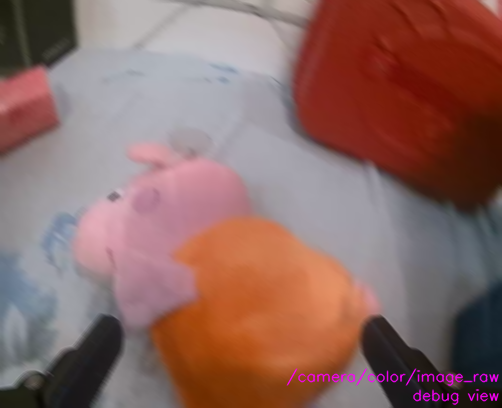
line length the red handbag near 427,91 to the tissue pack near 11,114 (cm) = 40
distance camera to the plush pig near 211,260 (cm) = 14
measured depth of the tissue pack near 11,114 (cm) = 21
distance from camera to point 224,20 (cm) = 34
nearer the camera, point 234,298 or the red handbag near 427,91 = point 234,298
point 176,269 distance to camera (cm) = 13
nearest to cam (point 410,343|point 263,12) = point 410,343
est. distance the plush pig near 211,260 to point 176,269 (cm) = 2
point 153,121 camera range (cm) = 30
